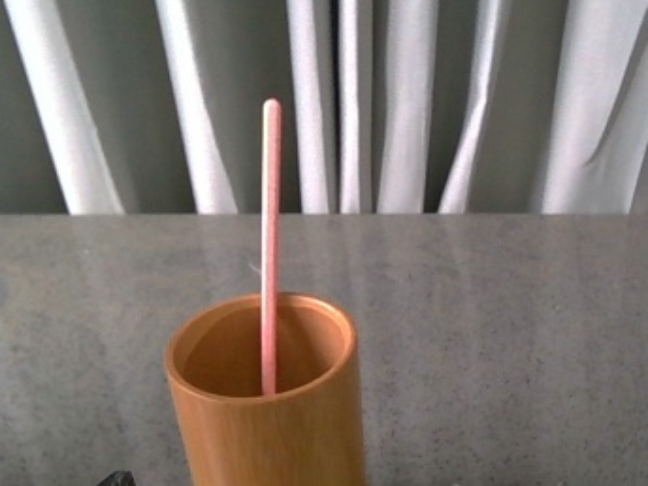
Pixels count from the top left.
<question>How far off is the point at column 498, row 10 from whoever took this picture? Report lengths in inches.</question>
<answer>24.1 inches</answer>
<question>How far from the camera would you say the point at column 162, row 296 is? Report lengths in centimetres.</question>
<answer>61.2 centimetres</answer>
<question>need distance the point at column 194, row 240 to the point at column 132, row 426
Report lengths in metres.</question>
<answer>0.252 metres</answer>
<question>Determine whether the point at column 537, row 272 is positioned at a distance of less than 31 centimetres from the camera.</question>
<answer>No</answer>
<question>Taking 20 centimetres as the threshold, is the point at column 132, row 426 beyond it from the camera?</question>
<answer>Yes</answer>
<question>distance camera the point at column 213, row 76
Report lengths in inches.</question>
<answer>26.7 inches</answer>
